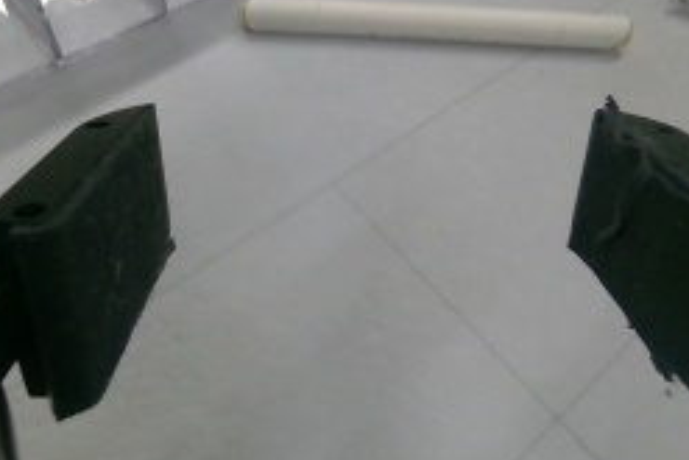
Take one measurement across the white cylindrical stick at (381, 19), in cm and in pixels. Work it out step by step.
Real size ≈ 14.2 cm
Endpoints: (244, 12), (628, 33)
Size in the image = √((628 − 244)² + (33 − 12)²) = 385 px
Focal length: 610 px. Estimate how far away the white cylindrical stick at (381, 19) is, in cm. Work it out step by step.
Depth = focal length × real size / size in the image = 610 × 14.2 / 385 = 22.5 cm
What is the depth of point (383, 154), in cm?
19.8
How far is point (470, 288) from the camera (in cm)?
17.5
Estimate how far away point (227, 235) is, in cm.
17.8
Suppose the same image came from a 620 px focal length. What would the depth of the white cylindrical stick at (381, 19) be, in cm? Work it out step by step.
Depth = focal length × real size / size in the image = 620 × 14.2 / 385 = 22.9 cm
